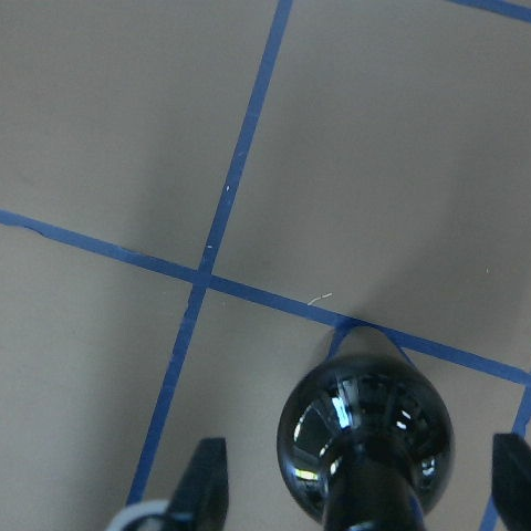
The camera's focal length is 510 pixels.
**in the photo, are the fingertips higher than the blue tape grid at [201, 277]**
no

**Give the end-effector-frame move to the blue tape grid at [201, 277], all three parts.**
3.8 in to the left, 1.2 in up, 8.2 in forward

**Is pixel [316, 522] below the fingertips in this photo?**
yes

